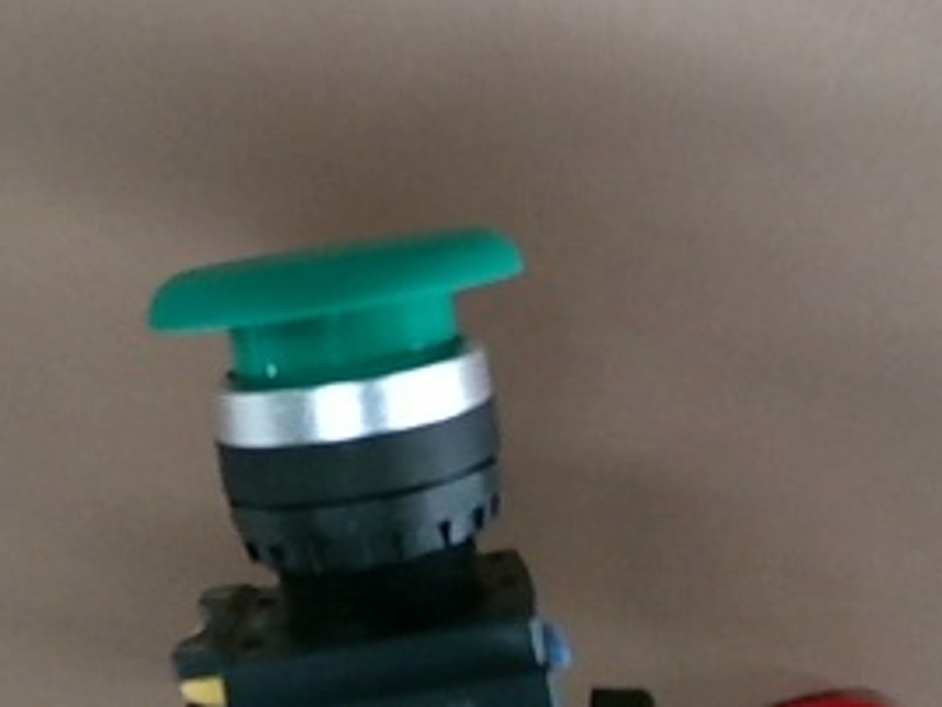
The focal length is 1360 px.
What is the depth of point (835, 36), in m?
0.226
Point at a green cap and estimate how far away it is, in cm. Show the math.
Pixel: (330, 313)
Edges: (329, 250), (347, 379)
Span in pixels = sqrt((347 - 329)^2 + (379 - 250)^2) = 130 px
Physical span ≈ 1.3 cm
Depth = focal length * physical span / span in pixels = 1360 * 1.3 / 130 = 13.6 cm
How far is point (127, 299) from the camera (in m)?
0.237
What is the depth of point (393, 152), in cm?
23.1
